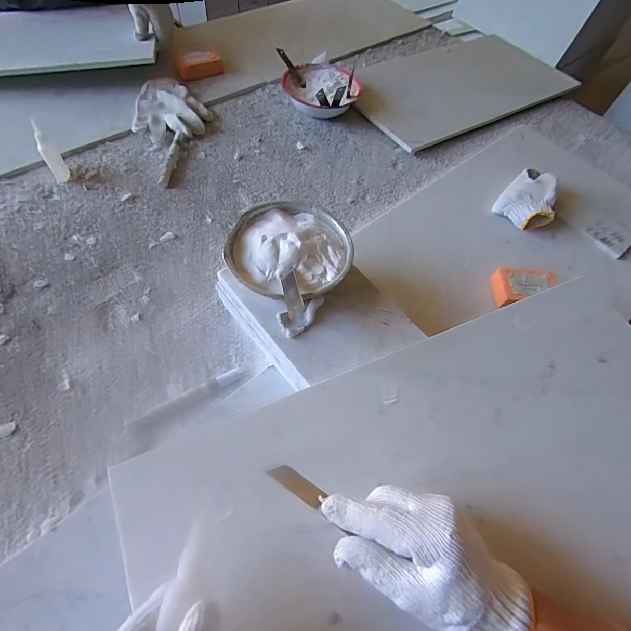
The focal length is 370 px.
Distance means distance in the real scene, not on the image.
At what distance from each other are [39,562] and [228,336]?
30.0 centimetres

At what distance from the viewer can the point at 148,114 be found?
71.5 centimetres

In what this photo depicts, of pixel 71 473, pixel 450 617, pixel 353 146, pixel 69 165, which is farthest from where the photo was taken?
pixel 353 146

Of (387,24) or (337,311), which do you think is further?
(387,24)

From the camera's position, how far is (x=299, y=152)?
2.409 ft

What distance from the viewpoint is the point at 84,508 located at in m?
0.396

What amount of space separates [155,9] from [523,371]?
940 millimetres

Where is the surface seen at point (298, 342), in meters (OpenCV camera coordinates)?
(-0.019, 0.031, 0.432)

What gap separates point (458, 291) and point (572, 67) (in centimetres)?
208.4

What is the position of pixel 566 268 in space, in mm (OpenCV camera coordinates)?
(420, -78, 627)

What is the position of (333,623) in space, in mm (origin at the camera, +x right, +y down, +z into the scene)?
(14, 244, 295)

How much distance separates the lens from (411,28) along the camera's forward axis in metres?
1.034

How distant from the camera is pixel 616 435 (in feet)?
1.340

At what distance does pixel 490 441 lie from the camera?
383 millimetres

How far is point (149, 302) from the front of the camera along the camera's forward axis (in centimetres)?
53.8

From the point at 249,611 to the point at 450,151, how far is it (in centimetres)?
82.8

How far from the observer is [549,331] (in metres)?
0.465

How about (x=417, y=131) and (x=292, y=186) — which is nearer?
(x=292, y=186)

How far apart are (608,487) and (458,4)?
2315mm

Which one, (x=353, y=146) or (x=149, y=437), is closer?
(x=149, y=437)

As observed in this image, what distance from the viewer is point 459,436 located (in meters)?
0.379

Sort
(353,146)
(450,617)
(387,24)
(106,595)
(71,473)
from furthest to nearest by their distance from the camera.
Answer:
(387,24)
(353,146)
(71,473)
(106,595)
(450,617)

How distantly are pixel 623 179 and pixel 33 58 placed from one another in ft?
4.024
